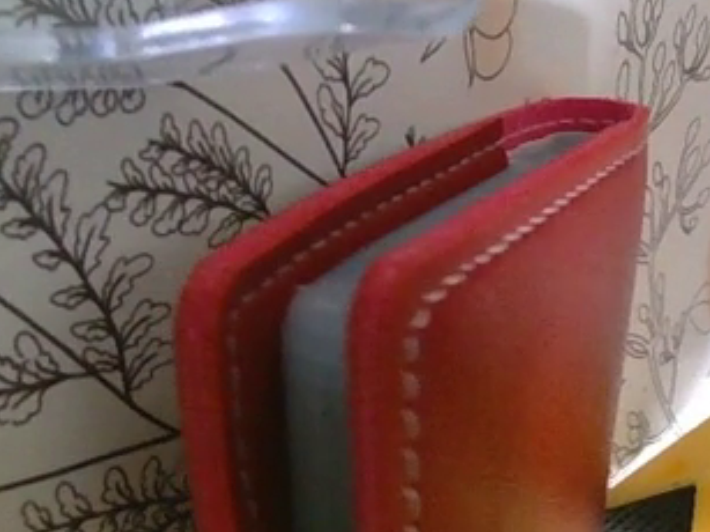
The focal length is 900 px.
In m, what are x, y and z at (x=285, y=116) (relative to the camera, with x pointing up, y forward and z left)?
(0.014, 0.086, 0.006)

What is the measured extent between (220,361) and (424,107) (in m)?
0.048

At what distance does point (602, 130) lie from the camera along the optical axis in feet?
0.344

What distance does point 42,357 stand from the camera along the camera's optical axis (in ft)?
0.239

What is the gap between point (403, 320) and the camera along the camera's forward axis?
2.42 inches

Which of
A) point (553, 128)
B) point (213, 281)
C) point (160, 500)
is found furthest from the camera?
point (553, 128)

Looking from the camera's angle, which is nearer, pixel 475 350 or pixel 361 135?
pixel 475 350

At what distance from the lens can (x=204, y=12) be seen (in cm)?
7.7

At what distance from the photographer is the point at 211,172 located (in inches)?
3.20

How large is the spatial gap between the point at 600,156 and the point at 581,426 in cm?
3.1

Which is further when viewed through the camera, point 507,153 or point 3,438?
point 507,153

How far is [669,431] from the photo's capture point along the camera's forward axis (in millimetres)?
180

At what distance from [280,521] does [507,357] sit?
2.4 cm

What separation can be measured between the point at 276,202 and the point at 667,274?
3.84 inches

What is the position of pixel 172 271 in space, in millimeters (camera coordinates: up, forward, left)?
(-1, 80, 16)

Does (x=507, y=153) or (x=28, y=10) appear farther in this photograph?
(x=507, y=153)

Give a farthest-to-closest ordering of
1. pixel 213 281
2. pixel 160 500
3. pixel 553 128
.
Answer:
1. pixel 553 128
2. pixel 160 500
3. pixel 213 281

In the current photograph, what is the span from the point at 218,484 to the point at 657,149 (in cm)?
10.6

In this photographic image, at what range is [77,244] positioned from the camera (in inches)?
2.88

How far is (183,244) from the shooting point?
8.1cm

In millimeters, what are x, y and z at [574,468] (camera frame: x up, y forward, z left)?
(-23, 101, -25)

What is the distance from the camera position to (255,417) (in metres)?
0.066
